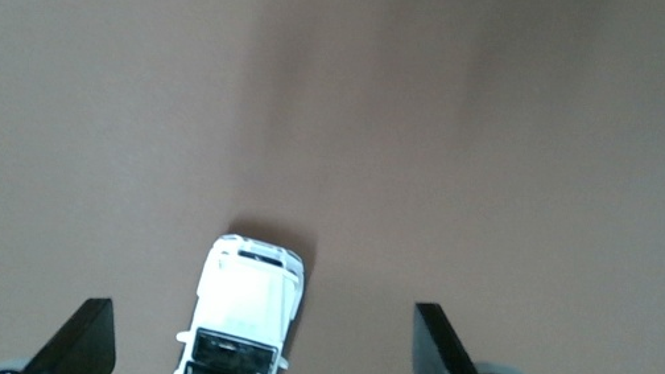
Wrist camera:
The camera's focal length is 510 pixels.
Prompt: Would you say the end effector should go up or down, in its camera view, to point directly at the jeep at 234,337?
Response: down

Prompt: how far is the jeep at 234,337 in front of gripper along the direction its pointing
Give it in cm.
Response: 8.3 cm

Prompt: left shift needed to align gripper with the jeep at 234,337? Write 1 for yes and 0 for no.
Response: 1

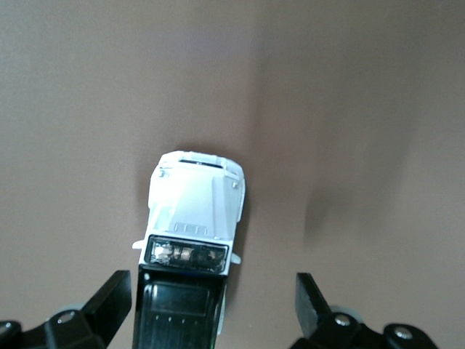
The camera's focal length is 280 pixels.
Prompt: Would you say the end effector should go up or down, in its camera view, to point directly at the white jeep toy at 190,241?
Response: up

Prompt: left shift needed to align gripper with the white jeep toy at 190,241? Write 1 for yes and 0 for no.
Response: 1

